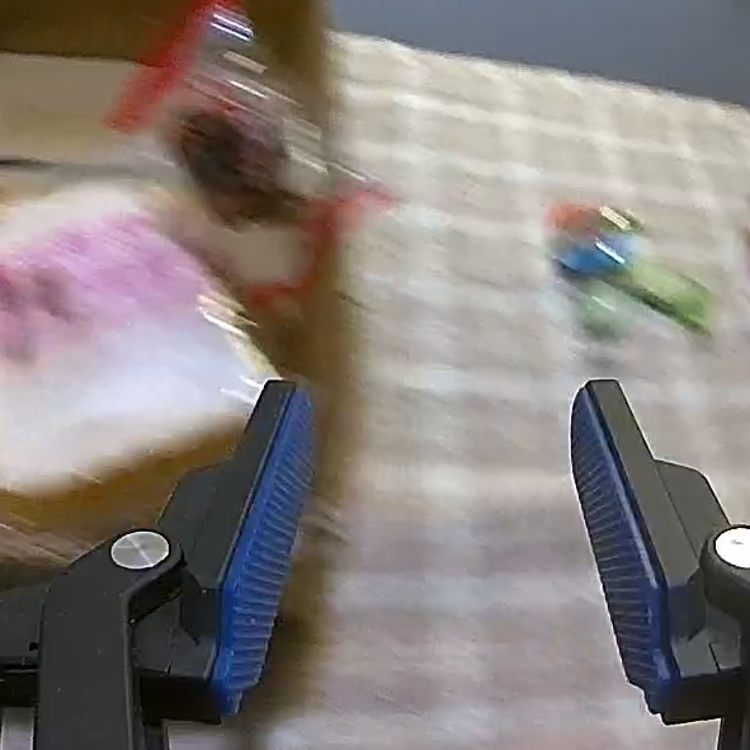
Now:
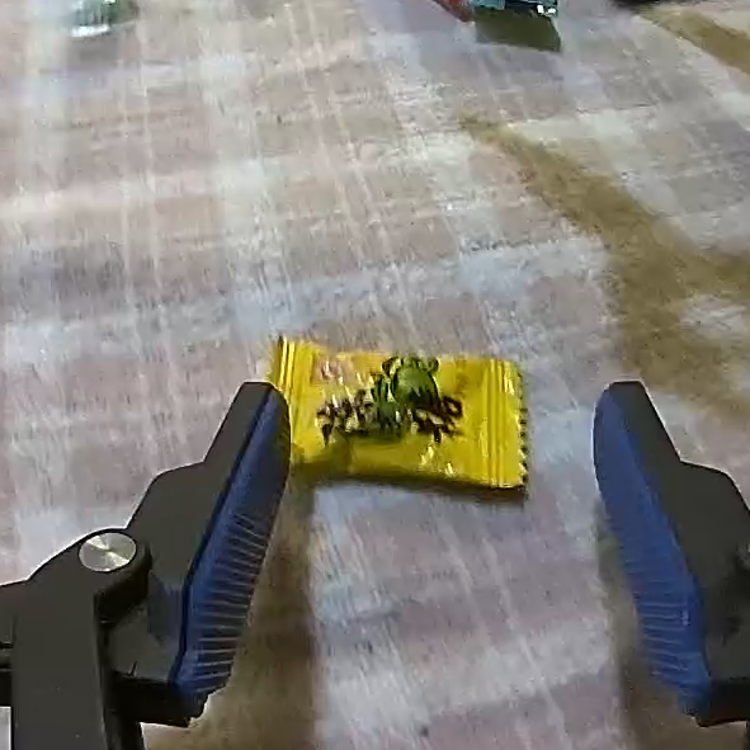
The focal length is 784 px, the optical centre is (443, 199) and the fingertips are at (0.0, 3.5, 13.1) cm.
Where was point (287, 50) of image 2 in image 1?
[725, 387]
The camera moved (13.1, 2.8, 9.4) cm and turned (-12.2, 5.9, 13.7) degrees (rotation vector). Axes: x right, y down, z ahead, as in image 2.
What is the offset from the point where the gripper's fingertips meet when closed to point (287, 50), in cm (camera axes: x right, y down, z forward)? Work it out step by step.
Match in image 1: (725, 387)
Lens distortion: too large to triangulate
Depth: about 20.9 cm
Right of the camera: about -4.3 cm
Down from the camera: about -4.1 cm
From the fingertips = (right, down, depth) - fingertips = (-4.3, -4.1, 20.9) - (0.0, 3.5, 13.1) = (-4.3, -7.6, 7.8) cm
Is that point where the fingertips would close? no
